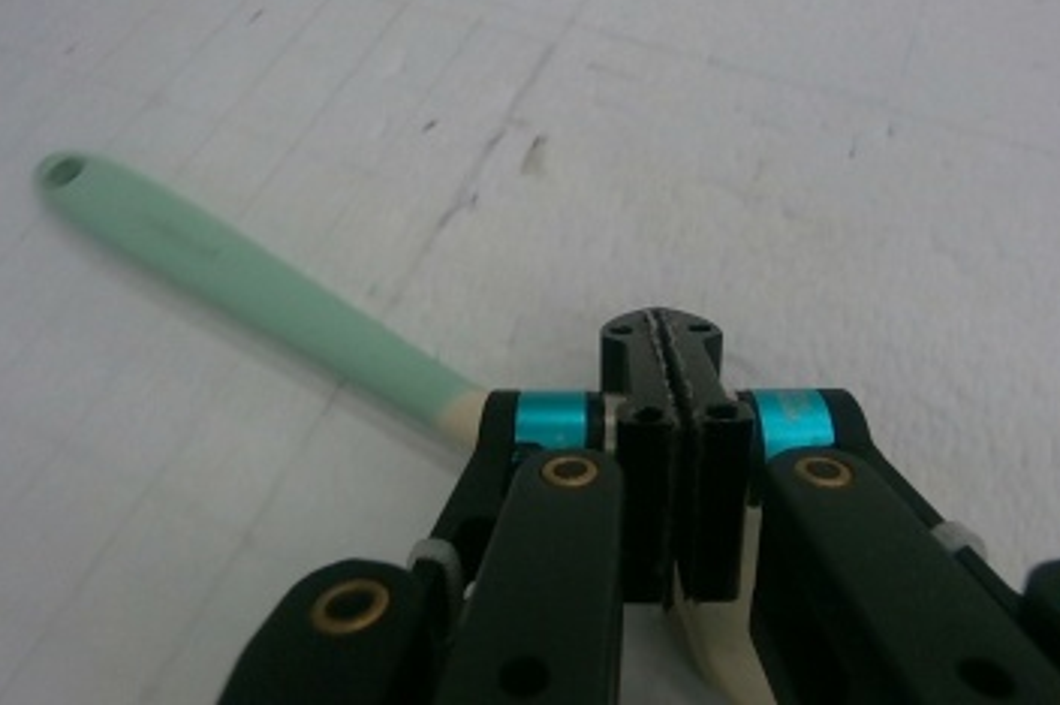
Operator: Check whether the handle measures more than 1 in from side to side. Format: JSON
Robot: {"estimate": false}
